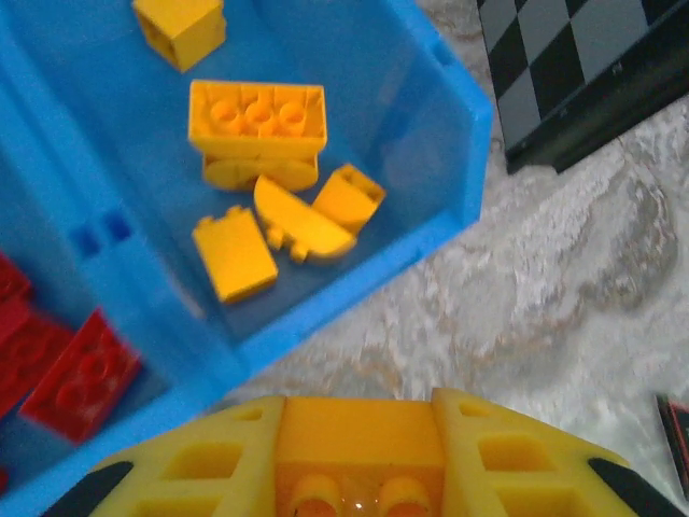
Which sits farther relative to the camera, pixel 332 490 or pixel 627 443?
pixel 627 443

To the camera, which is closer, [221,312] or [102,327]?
[102,327]

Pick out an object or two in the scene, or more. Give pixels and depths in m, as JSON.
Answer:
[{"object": "checkered board", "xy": [581, 65], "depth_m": 0.228}, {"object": "orange-yellow brick", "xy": [355, 458], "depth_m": 0.070}]

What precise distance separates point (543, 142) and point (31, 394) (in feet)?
1.018

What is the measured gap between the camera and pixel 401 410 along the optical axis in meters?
0.079

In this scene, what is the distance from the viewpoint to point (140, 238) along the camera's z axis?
13.7 cm

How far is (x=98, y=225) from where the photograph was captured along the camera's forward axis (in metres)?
0.135

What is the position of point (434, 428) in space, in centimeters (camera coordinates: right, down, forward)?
(1.5, 3.0, 7.4)

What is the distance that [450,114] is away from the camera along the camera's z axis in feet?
0.594

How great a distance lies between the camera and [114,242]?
0.444 ft

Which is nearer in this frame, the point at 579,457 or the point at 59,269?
the point at 579,457

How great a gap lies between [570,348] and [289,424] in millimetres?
259

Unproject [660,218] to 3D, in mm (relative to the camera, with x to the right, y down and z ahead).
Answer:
(234, -31, 315)

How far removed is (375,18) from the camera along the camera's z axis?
0.612 feet

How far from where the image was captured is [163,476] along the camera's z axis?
6.0 cm

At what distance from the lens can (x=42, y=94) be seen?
140 mm

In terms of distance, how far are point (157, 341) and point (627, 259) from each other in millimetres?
311

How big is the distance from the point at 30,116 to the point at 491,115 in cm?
16.9
